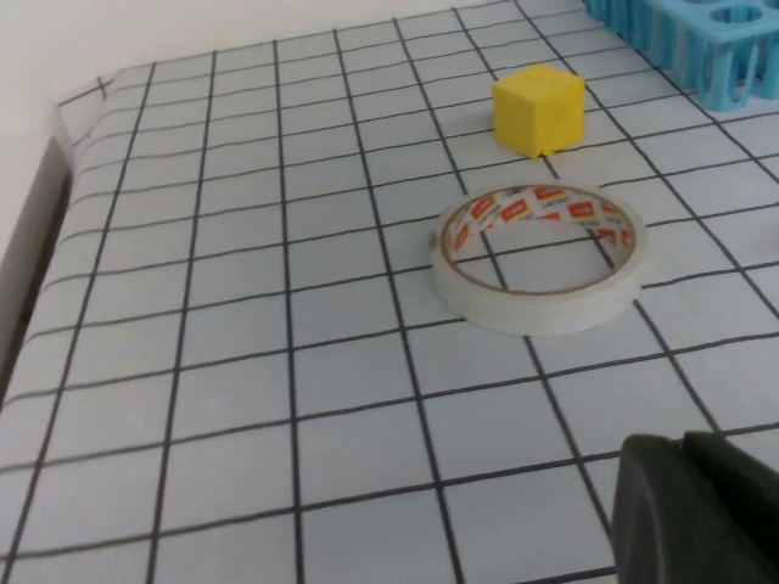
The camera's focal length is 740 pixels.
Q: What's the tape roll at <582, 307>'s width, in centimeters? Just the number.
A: 9.3
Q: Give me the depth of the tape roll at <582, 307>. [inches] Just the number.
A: 12.2
